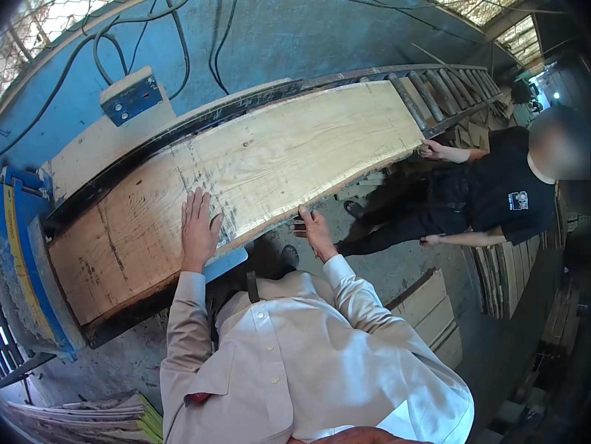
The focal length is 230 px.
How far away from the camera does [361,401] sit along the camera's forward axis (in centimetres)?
17.8

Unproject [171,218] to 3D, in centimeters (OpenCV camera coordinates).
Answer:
(-31.9, -1.1, 52.2)

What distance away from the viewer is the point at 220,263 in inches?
22.84

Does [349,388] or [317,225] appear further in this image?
[317,225]

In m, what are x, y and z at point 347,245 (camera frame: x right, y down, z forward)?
(0.356, 0.159, 1.514)

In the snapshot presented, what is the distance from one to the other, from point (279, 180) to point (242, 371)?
47.0cm

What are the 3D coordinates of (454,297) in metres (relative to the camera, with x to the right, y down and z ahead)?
(1.759, 0.826, 1.942)

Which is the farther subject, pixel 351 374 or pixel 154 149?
pixel 154 149

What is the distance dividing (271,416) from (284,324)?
0.198 metres

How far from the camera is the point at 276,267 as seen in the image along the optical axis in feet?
4.827

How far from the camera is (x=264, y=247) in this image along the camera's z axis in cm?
147.8

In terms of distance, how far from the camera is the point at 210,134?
56.4 centimetres

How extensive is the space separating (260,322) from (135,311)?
0.413 meters

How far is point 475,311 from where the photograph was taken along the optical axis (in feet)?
6.196

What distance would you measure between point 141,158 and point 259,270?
3.463ft

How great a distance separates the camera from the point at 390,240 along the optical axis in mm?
1108

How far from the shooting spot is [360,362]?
0.239 metres

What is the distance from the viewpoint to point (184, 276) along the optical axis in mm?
447

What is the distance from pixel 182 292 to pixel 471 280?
8.812ft

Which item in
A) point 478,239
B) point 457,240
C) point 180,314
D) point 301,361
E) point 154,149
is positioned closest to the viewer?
point 301,361

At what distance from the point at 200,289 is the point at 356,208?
136.3cm

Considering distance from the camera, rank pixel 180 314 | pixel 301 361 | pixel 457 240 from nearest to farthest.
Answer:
1. pixel 301 361
2. pixel 180 314
3. pixel 457 240

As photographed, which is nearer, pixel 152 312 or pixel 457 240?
pixel 152 312
